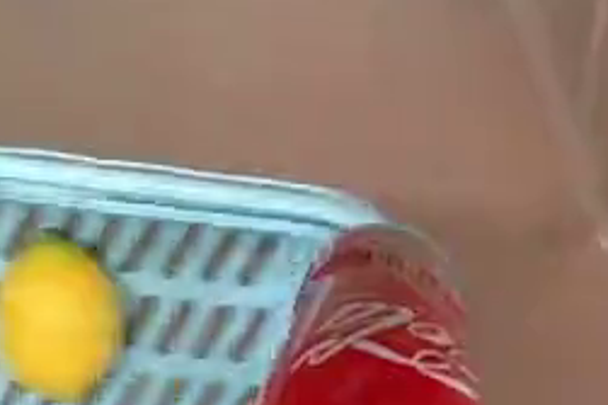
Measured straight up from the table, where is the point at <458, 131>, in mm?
0
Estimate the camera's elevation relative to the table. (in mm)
540
